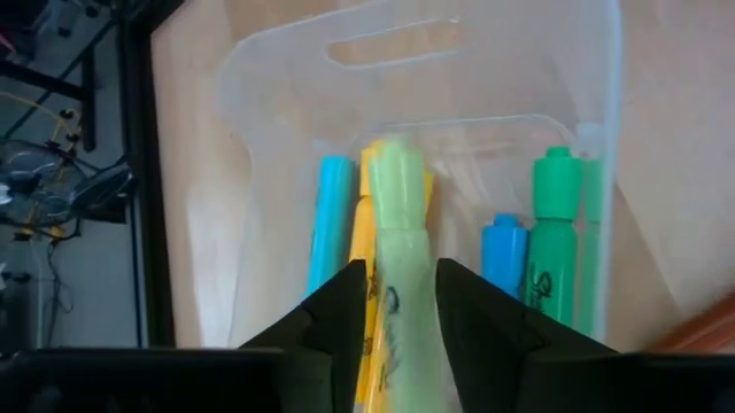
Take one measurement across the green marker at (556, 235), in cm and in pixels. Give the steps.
Physical size ≈ 1.6 cm
Edges: (531, 234), (577, 237)
Size in the image = √((577 - 531)² + (237 - 234)²) = 46 px
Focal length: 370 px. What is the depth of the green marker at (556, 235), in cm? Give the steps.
Distance from the camera = focal length × physical size / size in the image = 370 × 1.6 / 46 = 12.9 cm
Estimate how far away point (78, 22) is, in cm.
250.0
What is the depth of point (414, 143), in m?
0.190
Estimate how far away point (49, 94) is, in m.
2.464
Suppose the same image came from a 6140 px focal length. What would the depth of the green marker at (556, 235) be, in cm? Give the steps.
Distance from the camera = focal length × physical size / size in the image = 6140 × 1.6 / 46 = 213.6 cm
